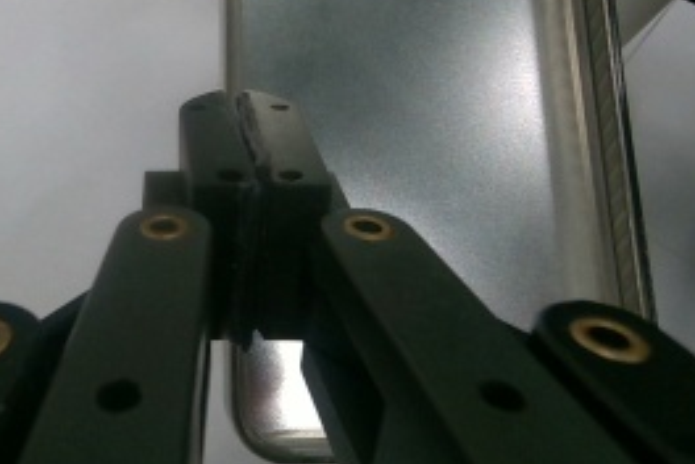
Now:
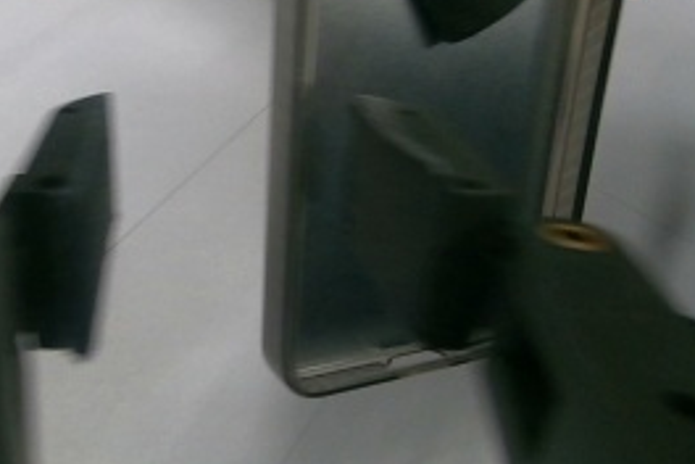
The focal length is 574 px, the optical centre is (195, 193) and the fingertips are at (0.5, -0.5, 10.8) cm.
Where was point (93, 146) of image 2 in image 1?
[243, 111]
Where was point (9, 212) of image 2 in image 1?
[195, 172]
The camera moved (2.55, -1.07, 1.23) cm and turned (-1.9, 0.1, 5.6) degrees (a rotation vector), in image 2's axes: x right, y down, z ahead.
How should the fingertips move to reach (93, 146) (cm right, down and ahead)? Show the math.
In image 1: (243, 111)
Lens distortion: small
Without the rotation = (243, 111) rotated by (1.9, -0.1, -5.6) degrees = (233, 87)
Disparity in x = 233 - 93 = 140 px
Pixels from centre = 233 - 195 = 38 px
Depth = (focal length * move right - pixels from centre * move ahead) / disparity = (574 * 2.55 - 38 * 1.23) / 140 = (1463.7 - 46.74) / 140 = 1416.96 / 140 = 10.1 cm
Right of the camera = (x - centre x) * depth / focal length = (93 - 195) * 10.1 / 574 = -1.8 cm
Down from the camera = (y - centre y) * depth / focal length = (146 - 193) * 10.1 / 574 = -0.8 cm
Offset = (right, down, depth) - fingertips = (-1.8, -0.8, 10.1) - (0.5, -0.5, 10.8) = (-2.3, -0.3, -0.7) cm
If I closed now, would that point be between the fingertips? maybe
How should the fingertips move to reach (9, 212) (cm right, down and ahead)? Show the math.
In image 1: (195, 172)
Lens distortion: small
Without the rotation = (195, 172) rotated by (1.9, -0.1, -5.6) degrees = (191, 153)
Disparity in x = 191 - 9 = 182 px
Pixels from centre = 191 - 195 = -4 px
Depth = (focal length * move right - pixels from centre * move ahead) / disparity = (574 * 2.55 - (-4) * 1.23) / 182 = (1463.7 - (-4.92)) / 182 = 1468.62 / 182 = 8.1 cm
Right of the camera = (x - centre x) * depth / focal length = (9 - 195) * 8.1 / 574 = -2.6 cm
Down from the camera = (y - centre y) * depth / focal length = (212 - 193) * 8.1 / 574 = 0.3 cm
Offset = (right, down, depth) - fingertips = (-2.6, 0.3, 8.1) - (0.5, -0.5, 10.8) = (-3.1, 0.8, -2.7) cm
If I closed now, would that point be between the fingertips? maybe
